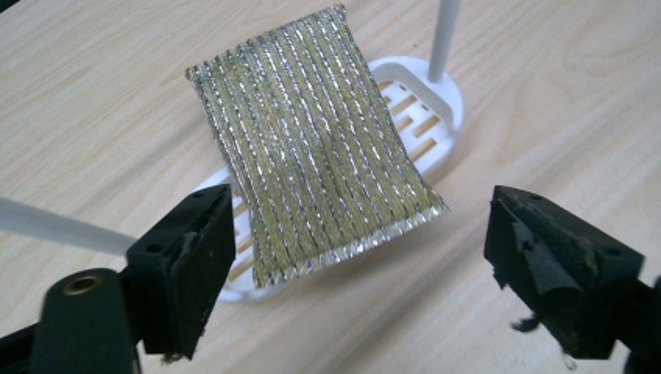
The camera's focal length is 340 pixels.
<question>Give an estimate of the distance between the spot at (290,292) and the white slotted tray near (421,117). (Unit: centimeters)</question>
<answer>Roughly 11.6 centimeters</answer>
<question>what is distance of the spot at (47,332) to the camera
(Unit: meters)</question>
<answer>Roughly 0.052 meters</answer>
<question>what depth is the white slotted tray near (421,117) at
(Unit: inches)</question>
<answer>Roughly 7.2 inches</answer>
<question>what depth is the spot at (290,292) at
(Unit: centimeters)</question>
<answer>Roughly 17.6 centimeters</answer>
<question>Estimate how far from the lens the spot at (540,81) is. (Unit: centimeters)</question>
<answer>Roughly 19.8 centimeters</answer>
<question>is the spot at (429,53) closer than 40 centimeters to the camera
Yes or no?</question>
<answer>Yes</answer>
